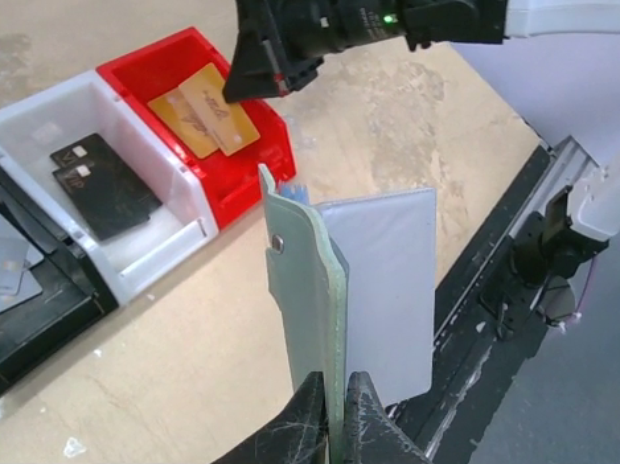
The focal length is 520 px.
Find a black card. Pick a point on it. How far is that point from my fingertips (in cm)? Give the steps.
Where the fingertips would meet: at (341, 384), depth ≈ 14.8 cm
Black card: at (91, 148), depth ≈ 52.3 cm
Ahead = object depth − fingertip depth = 52.3 − 14.8 = 37.5 cm
Right of the fingertips ≈ -27.7 cm
Down from the fingertips ≈ -17.8 cm
Total distance = √(ahead² + right² + down²) = √(37.5² + (-27.7)² + (-17.8)²) = 49.9 cm
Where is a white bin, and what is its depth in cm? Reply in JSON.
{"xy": [29, 128], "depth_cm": 45.4}
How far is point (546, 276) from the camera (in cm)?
69.0
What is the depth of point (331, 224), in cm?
17.5
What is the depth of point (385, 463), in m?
0.082
